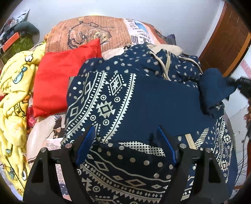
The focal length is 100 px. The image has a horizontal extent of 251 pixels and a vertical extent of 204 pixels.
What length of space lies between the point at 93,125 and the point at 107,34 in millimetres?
462

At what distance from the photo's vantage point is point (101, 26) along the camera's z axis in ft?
1.31

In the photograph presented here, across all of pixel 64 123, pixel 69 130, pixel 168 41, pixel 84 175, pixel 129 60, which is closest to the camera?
pixel 84 175

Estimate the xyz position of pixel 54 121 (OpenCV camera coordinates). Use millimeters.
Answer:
(-189, 54, 199)

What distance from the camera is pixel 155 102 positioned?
0.19 meters

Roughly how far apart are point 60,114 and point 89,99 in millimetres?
110

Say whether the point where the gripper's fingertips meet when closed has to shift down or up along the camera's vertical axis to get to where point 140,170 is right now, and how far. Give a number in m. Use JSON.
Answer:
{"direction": "down", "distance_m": 0.062}

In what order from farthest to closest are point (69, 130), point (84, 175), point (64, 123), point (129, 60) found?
point (129, 60) → point (64, 123) → point (69, 130) → point (84, 175)

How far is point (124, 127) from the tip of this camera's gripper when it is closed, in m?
0.03

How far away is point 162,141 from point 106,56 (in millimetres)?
340

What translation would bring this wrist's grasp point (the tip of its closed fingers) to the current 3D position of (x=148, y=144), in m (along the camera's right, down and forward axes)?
(0.035, 0.032, 0.005)

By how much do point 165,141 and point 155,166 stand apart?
0.06 m

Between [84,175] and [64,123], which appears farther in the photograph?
[64,123]

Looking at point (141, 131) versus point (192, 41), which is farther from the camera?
point (192, 41)

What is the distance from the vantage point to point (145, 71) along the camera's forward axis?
0.710ft

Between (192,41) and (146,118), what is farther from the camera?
(192,41)

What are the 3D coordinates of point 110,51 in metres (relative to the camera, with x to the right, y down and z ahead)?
(-0.059, -0.192, 0.337)

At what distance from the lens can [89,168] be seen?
121mm

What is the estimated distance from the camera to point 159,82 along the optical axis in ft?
0.69

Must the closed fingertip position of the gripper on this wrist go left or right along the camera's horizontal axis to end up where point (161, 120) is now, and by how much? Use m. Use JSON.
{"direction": "right", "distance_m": 0.064}

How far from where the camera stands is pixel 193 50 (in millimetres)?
1460

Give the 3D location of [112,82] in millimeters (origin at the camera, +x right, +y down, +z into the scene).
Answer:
(-28, -40, 198)

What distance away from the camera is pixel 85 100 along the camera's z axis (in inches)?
7.17

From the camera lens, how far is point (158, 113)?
0.17 m

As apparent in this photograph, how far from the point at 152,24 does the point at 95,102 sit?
58.20 inches

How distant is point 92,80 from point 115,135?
11.9 cm

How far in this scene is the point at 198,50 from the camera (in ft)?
4.79
